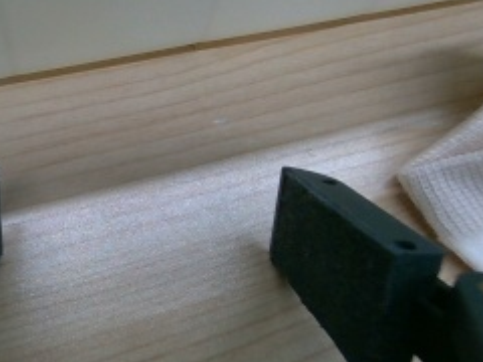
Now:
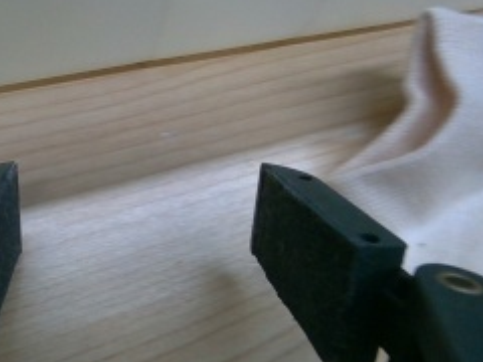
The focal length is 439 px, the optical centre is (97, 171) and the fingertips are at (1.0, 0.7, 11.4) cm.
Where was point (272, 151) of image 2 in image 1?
[336, 140]
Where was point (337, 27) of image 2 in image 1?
[413, 1]
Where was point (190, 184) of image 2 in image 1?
[244, 174]
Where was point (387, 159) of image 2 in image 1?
[473, 151]
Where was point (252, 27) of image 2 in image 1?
[315, 4]
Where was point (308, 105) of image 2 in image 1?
[378, 89]
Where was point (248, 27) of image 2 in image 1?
[311, 4]
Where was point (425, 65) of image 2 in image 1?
out of view
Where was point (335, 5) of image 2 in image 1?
out of view
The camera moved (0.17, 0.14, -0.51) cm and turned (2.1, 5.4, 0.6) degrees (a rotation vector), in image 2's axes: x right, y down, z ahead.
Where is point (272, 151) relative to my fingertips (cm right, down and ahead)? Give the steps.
Match in image 1: (336, 140)
Lens distortion: small
With the camera's turn undone = (336, 140) rotated by (-2.1, -5.4, -0.6) degrees = (284, 155)
Shift in x = 284 − 272 = 12 px
Pixels from centre = 284 − 97 = 187 px
Depth = (focal length × move right − pixels from centre × move ahead) / shift = (439 × 0.17 − 187 × (-0.51)) / 12 = (74.63 − (-95.37)) / 12 = 170 / 12 = 14.2 cm
Right of the camera = (x − centre x) × depth / focal length = (272 − 97) × 14.2 / 439 = 5.7 cm
Down from the camera = (y − centre y) × depth / focal length = (151 − 171) × 14.2 / 439 = -0.6 cm
Offset = (right, down, depth) − fingertips = (5.7, -0.6, 14.2) − (1.0, 0.7, 11.4) = (4.7, -1.3, 2.8) cm
Would closing now pinch that exact spot? no
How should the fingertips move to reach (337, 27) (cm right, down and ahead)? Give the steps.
Match in image 1: (413, 1)
Lens distortion: small, but the shift is too small to rely on once the turn is undone
Depth ≈ 15.7 cm
Right of the camera = (x − centre x) × depth / focal length = (337 − 97) × 15.7 / 439 = 8.6 cm
Down from the camera = (y − centre y) × depth / focal length = (27 − 171) × 15.7 / 439 = -5.1 cm
Offset = (right, down, depth) − fingertips = (8.6, -5.1, 15.7) − (1.0, 0.7, 11.4) = (7.6, -5.8, 4.3) cm
Would closing now pinch that exact spot? no
